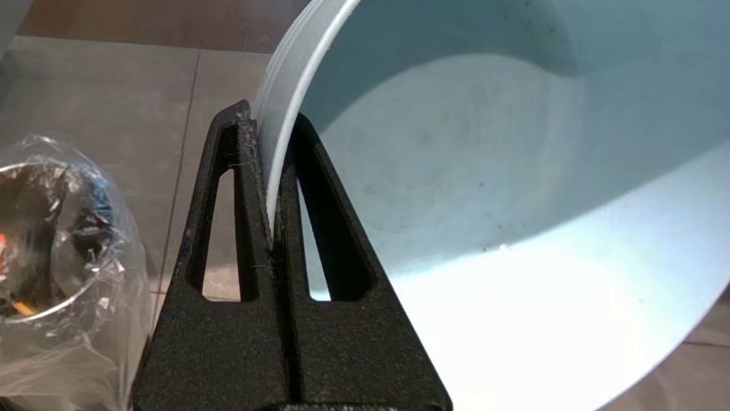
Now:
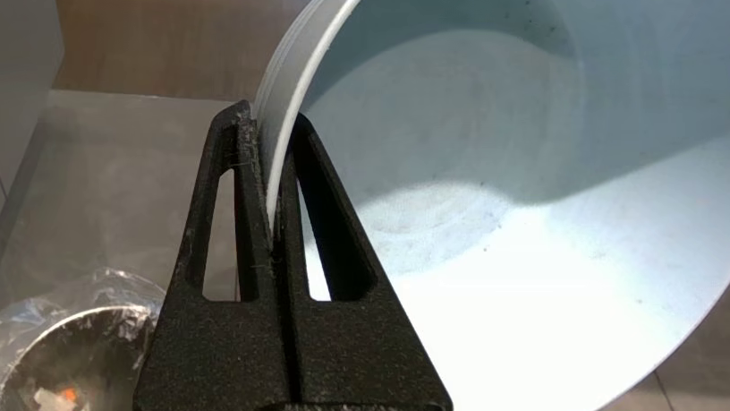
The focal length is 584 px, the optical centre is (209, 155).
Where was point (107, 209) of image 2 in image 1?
[67, 133]
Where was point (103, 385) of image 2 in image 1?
[28, 229]
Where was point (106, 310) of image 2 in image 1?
[30, 164]
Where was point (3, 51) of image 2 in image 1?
out of view
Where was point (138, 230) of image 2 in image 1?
[92, 151]
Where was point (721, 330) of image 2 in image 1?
hidden
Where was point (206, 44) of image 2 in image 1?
[170, 0]
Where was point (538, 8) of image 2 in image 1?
moved
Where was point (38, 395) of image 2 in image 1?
out of view
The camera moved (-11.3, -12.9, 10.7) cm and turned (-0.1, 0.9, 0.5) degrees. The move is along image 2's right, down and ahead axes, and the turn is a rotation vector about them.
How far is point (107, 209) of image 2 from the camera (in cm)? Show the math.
Same point in image 1: (67, 133)
Lens distortion: small
Corrected for the turn = (67, 133) rotated by (0.1, -0.9, -0.5) degrees = (57, 133)
Disparity in y = 133 - 209 = -76 px
Pixels from centre = 133 - 155 = -22 px
Depth = (focal length * move down - pixels from centre * move ahead) / disparity = (584 * (-12.9) - (-22) * 10.7) / (-76) = (-7533.6 - (-235.4)) / (-76) = -7298.2 / (-76) = 96.0 cm
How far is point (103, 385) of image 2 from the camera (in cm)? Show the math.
Same point in image 1: (28, 229)
Lens distortion: small
Corrected for the turn = (28, 229) rotated by (0.1, -0.9, -0.5) degrees = (19, 230)
Disparity in y = 230 - 385 = -155 px
Pixels from centre = 230 - 155 = 75 px
Depth = (focal length * move down - pixels from centre * move ahead) / disparity = (584 * (-12.9) - 75 * 10.7) / (-155) = (-7533.6 - 802.5) / (-155) = -8336.1 / (-155) = 53.8 cm
